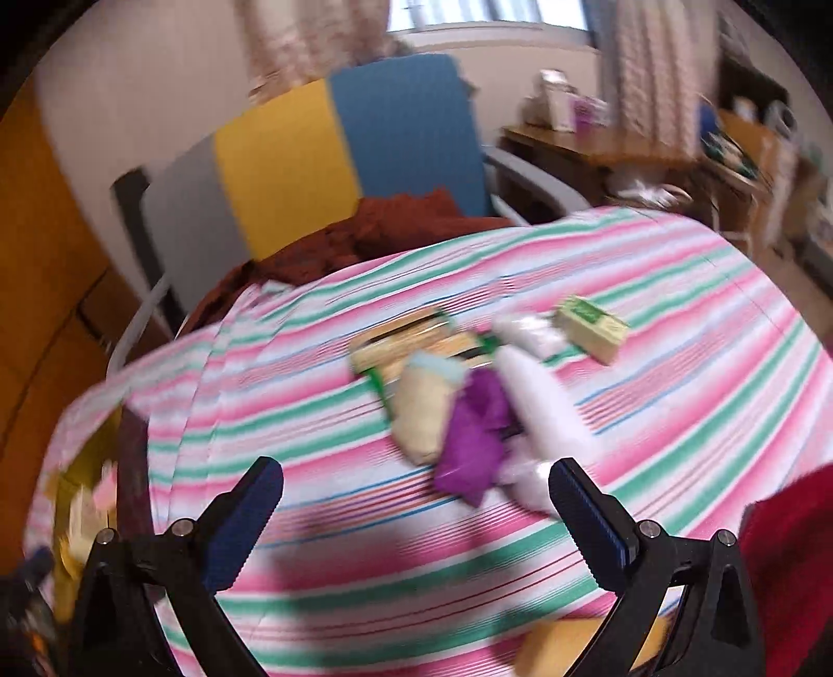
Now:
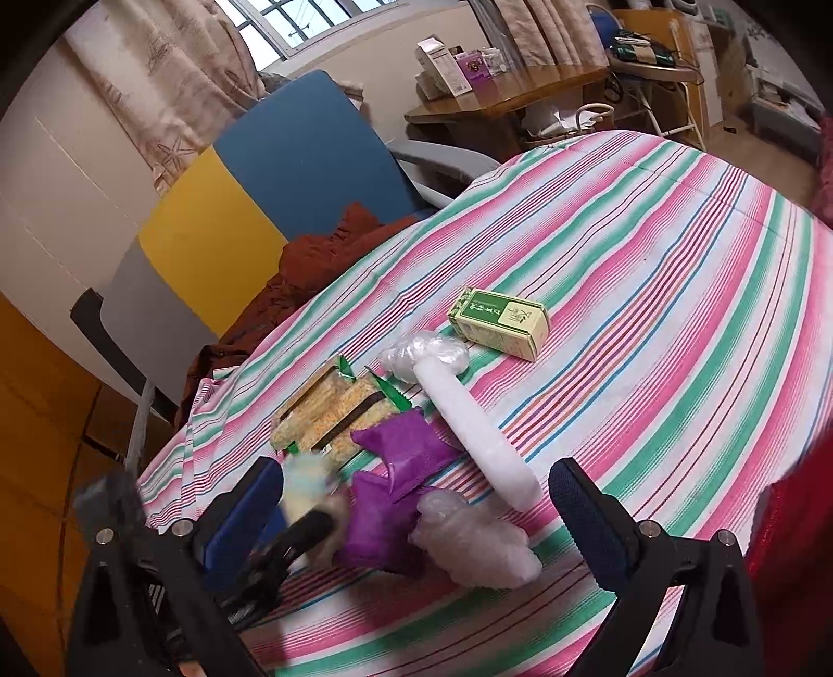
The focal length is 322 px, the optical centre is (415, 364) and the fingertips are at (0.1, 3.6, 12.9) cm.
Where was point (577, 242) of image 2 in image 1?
[651, 293]
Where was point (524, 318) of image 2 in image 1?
[615, 330]
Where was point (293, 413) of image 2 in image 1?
[387, 340]
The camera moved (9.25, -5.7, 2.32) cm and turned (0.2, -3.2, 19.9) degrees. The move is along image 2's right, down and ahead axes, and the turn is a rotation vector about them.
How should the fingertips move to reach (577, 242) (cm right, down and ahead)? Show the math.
In image 1: (651, 293)
Lens distortion: too large to triangulate
Depth by eye ≈ 24.9 cm
Right of the camera ≈ 14.7 cm
Down from the camera ≈ -11.0 cm
From the fingertips = (right, down, depth) - fingertips = (14.7, -11.0, 24.9) - (0.1, 3.6, 12.9) = (14.6, -14.6, 12.0) cm
Between the fingers? no
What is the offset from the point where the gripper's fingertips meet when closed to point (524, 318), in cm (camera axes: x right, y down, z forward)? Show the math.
In image 1: (615, 330)
Lens distortion: too large to triangulate
Depth by eye ≈ 20.4 cm
Right of the camera ≈ 7.2 cm
Down from the camera ≈ -3.1 cm
From the fingertips = (right, down, depth) - fingertips = (7.2, -3.1, 20.4) - (0.1, 3.6, 12.9) = (7.1, -6.7, 7.5) cm
Between the fingers? no
